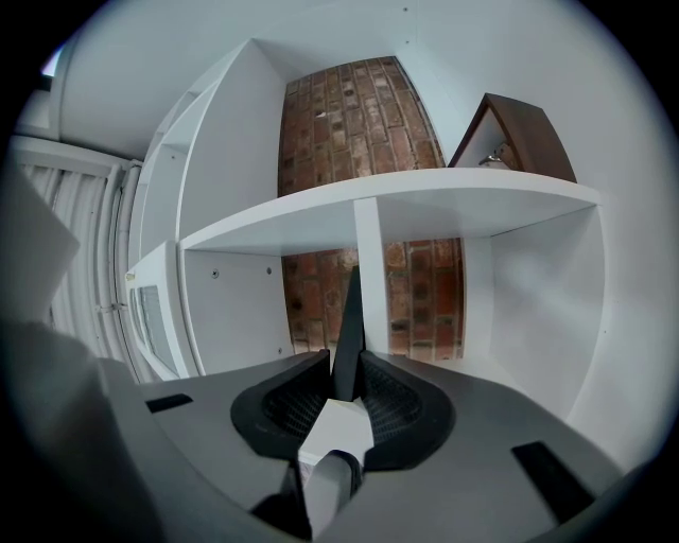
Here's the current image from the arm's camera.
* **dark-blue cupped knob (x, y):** not visible
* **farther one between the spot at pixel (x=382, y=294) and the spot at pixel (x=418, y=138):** the spot at pixel (x=418, y=138)
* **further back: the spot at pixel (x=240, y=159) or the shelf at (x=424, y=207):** the spot at pixel (x=240, y=159)
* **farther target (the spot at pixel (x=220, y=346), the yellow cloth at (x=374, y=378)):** yellow cloth not found
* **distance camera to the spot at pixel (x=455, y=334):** 344 mm
